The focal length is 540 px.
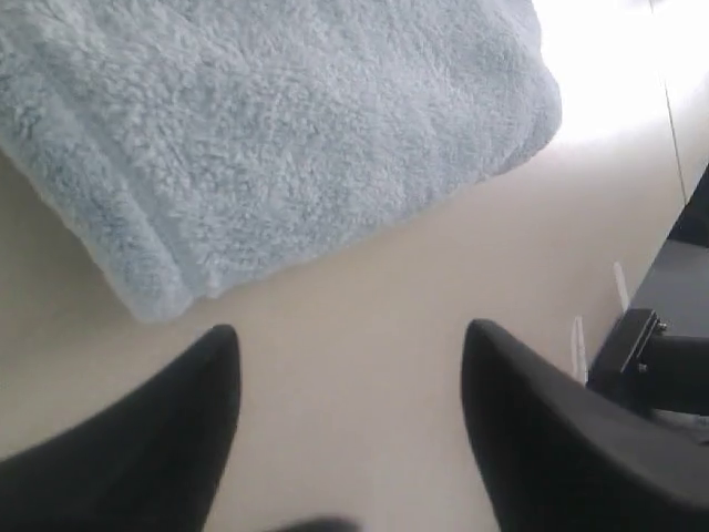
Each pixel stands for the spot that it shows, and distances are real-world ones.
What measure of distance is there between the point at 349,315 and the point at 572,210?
0.29 m

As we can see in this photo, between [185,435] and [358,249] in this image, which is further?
[358,249]

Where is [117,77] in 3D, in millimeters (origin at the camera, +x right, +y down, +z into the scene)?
(-57, -40, 134)

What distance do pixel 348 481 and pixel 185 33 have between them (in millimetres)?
201

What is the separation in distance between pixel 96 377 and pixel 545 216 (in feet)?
1.15

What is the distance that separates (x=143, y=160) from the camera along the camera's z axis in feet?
0.46

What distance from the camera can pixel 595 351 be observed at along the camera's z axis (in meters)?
0.48

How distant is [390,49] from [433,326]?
161 millimetres

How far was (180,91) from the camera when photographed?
0.484 feet

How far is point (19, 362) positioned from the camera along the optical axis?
6.32 inches

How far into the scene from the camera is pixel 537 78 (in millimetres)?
285

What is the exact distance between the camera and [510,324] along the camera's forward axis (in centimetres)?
37.6

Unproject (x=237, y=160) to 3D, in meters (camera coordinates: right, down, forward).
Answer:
(-0.034, -0.024, 0.160)

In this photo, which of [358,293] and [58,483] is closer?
[58,483]

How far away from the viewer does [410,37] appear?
22.7cm

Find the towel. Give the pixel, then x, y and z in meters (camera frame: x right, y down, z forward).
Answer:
(265, 133), at (-0.027, -0.033, 0.167)

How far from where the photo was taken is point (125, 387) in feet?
0.60
